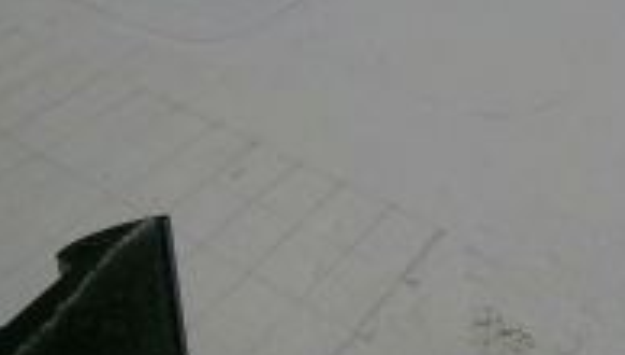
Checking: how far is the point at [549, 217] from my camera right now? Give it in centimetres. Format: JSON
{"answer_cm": 22.3}

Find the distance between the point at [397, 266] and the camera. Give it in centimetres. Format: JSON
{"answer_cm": 21.2}

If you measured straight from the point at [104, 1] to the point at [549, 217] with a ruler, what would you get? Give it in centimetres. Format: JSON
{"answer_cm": 23.1}

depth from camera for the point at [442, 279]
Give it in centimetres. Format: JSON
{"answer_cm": 20.7}

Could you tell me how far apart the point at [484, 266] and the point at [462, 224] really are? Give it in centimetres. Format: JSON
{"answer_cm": 1.9}

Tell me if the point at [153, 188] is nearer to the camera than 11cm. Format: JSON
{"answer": false}

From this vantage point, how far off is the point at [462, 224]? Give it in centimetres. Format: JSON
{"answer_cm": 22.3}

